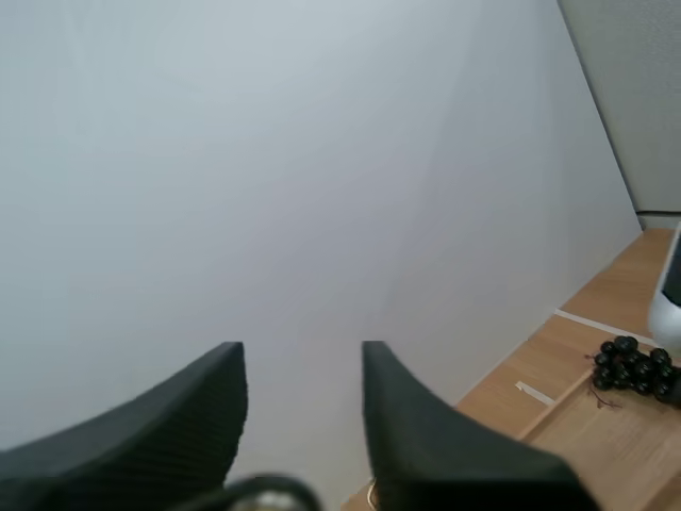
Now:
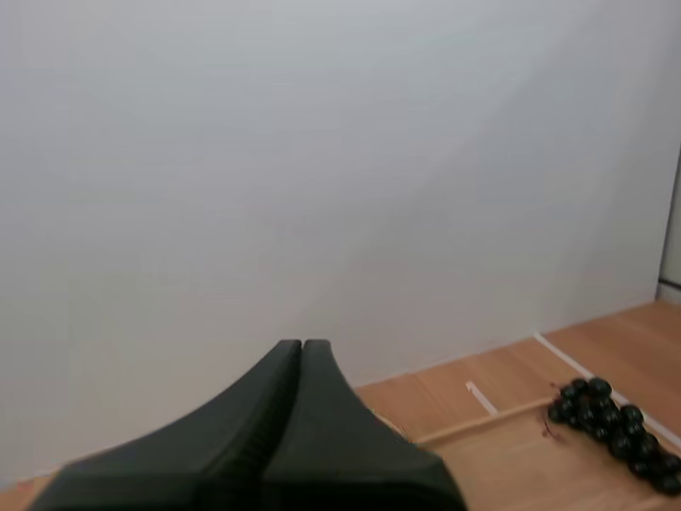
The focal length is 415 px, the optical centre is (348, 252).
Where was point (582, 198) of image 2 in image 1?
[538, 181]
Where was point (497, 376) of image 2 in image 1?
[539, 366]
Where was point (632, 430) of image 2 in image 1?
[666, 373]
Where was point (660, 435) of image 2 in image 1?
out of view
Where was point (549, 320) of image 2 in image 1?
[562, 293]
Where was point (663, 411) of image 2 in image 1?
out of view
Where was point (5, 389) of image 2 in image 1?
out of view
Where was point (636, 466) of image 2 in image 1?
out of view
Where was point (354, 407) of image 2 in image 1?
on the gripper
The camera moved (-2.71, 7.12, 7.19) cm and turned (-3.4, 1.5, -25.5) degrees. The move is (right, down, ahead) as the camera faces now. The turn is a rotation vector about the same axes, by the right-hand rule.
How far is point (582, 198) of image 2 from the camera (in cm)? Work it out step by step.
Same point in image 1: (538, 181)
Lens distortion: small
With the camera's turn undone = (538, 181) rotated by (3.4, -1.5, 25.5) degrees = (544, 244)
Disparity in y = 244 − 198 = 46 px
Pixels from centre = 244 − 252 = -8 px
Depth = (focal length × move down − pixels from centre × move ahead) / disparity = (415 × 7.12 − (-8) × 7.19) / 46 = (2954.8 − (-57.52)) / 46 = 3012.32 / 46 = 65.5 cm
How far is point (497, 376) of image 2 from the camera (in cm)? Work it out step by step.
Same point in image 1: (539, 366)
Lens distortion: small
With the camera's turn undone = (539, 366) rotated by (3.4, -1.5, 25.5) degrees = (463, 406)
Disparity in x = 463 − 497 = -34 px
Pixels from centre = 463 − 348 = 115 px
Depth = (focal length × move right − pixels from centre × move ahead) / disparity = (415 × (-2.71) − 115 × 7.19) / (-34) = (-1124.65 − 826.85) / (-34) = -1951.5 / (-34) = 57.4 cm
